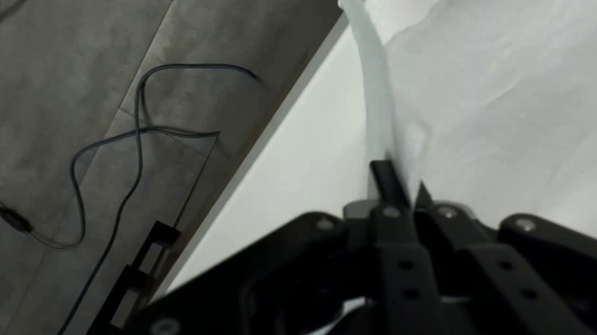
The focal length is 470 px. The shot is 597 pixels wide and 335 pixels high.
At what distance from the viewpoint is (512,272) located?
96 millimetres

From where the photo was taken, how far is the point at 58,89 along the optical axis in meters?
1.176

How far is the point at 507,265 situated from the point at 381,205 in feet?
0.132

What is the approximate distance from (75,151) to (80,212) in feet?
0.636

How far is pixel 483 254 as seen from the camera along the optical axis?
10.1cm

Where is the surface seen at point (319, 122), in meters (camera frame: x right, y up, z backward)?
(0.011, 0.025, -0.255)

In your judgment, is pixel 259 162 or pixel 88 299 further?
pixel 88 299

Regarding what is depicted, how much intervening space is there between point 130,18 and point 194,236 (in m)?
0.907

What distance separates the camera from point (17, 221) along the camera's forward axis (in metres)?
1.373

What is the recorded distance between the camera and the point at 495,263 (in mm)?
99

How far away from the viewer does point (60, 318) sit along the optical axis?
155.5 cm

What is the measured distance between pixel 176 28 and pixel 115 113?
283 mm

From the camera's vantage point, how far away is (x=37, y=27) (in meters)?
1.101

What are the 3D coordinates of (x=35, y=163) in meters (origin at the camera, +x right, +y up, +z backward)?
(-0.710, 0.011, -1.286)

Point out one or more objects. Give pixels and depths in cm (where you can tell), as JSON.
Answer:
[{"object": "cloth", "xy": [377, 80]}, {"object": "countertop", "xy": [306, 163], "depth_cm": 26.7}]

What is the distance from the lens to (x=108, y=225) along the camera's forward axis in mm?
1368

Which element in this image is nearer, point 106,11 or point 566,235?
point 566,235

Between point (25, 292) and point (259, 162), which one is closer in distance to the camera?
point (259, 162)
